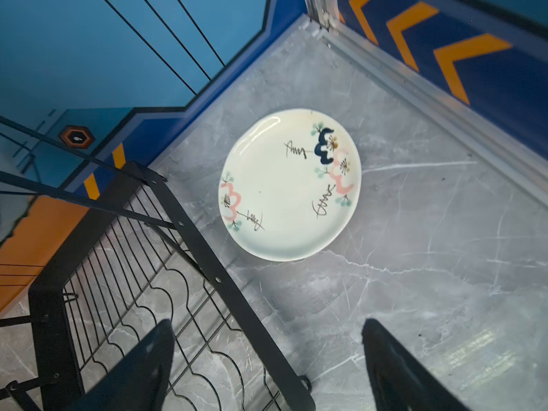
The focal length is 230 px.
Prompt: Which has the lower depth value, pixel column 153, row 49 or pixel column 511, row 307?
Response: Pixel column 511, row 307, I think.

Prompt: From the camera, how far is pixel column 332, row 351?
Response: 257 millimetres.

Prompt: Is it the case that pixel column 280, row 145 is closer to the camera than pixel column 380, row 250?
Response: No.

